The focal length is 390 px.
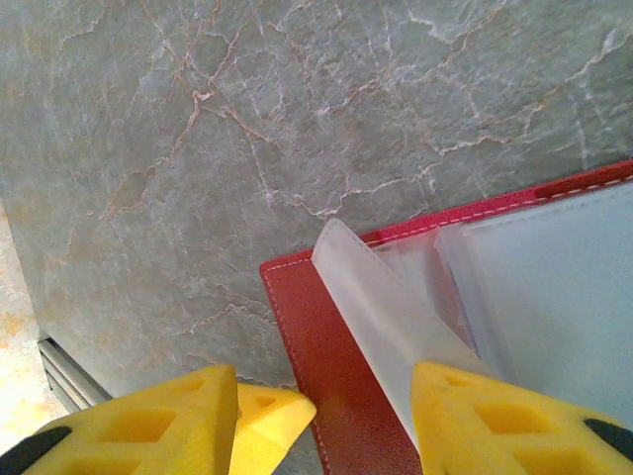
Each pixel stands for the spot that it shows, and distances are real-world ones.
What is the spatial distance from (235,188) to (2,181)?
0.433 metres

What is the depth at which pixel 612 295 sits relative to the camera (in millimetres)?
77

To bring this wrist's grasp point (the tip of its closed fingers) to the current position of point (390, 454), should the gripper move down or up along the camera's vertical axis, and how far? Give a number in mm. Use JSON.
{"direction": "down", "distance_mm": 37}

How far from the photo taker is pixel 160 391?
0.251 ft

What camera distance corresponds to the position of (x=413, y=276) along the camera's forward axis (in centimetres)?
10.6

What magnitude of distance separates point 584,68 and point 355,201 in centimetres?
6.3

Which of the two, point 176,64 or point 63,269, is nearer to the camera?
point 176,64

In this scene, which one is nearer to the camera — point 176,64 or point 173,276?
point 176,64

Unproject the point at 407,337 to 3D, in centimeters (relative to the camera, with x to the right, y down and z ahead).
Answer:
(2.3, 2.7, 10.1)

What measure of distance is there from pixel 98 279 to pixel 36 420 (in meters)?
0.417

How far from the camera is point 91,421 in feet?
0.216

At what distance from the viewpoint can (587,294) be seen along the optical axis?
0.261 feet

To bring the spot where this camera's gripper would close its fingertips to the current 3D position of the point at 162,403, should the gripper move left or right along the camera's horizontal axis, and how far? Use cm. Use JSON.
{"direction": "left", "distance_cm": 3.0}

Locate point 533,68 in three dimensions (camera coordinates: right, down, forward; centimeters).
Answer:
(4.4, -3.4, 7.9)

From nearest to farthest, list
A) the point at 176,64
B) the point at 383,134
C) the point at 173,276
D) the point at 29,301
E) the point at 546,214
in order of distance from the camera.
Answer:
the point at 546,214 < the point at 383,134 < the point at 176,64 < the point at 173,276 < the point at 29,301

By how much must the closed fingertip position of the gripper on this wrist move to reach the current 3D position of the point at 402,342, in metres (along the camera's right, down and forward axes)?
(0.021, -0.006, 0.009)

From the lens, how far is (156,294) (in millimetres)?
229

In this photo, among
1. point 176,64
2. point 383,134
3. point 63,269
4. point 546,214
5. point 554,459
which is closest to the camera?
point 554,459

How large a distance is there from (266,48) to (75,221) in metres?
0.247

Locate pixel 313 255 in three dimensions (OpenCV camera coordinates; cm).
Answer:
(-0.3, 0.7, 13.3)

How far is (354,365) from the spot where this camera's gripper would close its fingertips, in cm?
3.7

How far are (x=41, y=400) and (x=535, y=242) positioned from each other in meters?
0.687

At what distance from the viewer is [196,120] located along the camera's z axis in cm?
15.9

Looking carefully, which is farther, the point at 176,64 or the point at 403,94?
the point at 176,64

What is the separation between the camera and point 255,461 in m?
0.139

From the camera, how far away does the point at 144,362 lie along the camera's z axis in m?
0.273

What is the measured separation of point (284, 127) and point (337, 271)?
51 mm
